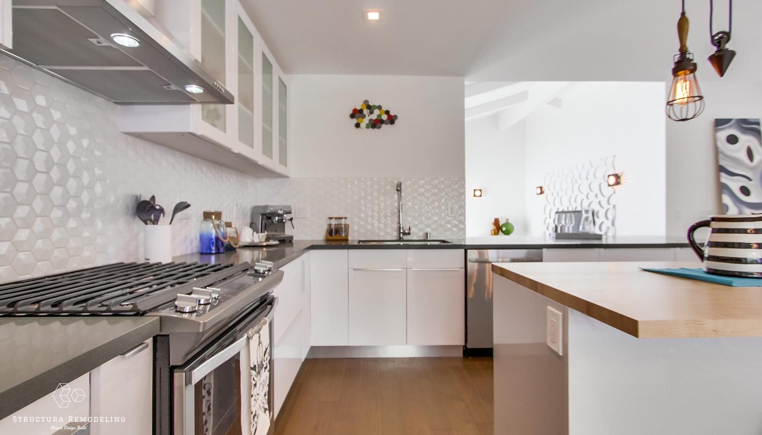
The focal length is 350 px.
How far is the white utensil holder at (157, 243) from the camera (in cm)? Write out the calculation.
Edge pixels: (157, 224), (157, 262)
Physical size ≈ 15.7 cm
Size in pixels = 262 − 224 = 38 px
Depth = focal length × physical size / size in pixels = 350 × 15.7 / 38 = 144.6 cm
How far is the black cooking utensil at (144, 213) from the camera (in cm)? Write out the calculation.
Edge pixels: (146, 200), (144, 224)
Physical size ≈ 10.6 cm
Size in pixels = √((146 − 144)² + (224 − 200)²) = 24 px
Depth = focal length × physical size / size in pixels = 350 × 10.6 / 24 = 154.6 cm
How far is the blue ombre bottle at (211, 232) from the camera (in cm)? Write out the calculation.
Edge pixels: (212, 211), (212, 254)
Physical size ≈ 24.1 cm
Size in pixels = 254 − 211 = 43 px
Depth = focal length × physical size / size in pixels = 350 × 24.1 / 43 = 196.2 cm
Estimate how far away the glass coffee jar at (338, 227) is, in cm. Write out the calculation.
Edge pixels: (337, 216), (337, 240)
Physical size ≈ 21.5 cm
Size in pixels = 240 − 216 = 24 px
Depth = focal length × physical size / size in pixels = 350 × 21.5 / 24 = 313.5 cm
